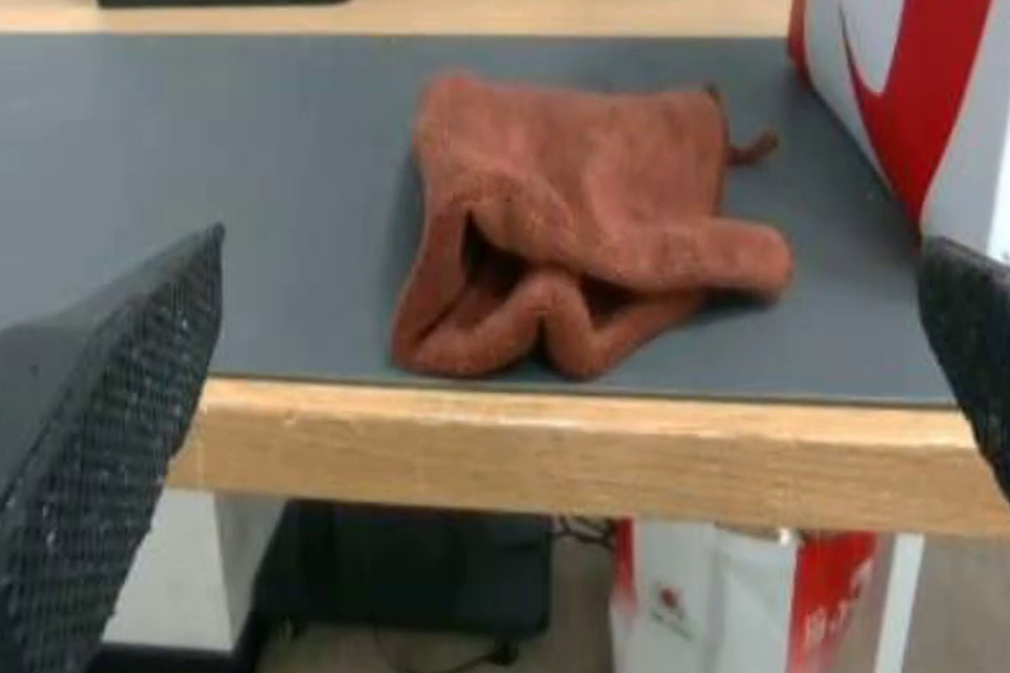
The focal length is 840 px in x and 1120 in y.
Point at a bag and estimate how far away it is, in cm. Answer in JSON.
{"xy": [725, 619], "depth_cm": 99.2}
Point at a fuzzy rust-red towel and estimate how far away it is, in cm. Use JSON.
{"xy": [576, 238], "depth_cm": 23.2}
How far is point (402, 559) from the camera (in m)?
1.27
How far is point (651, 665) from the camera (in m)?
1.05
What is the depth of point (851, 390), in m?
0.23
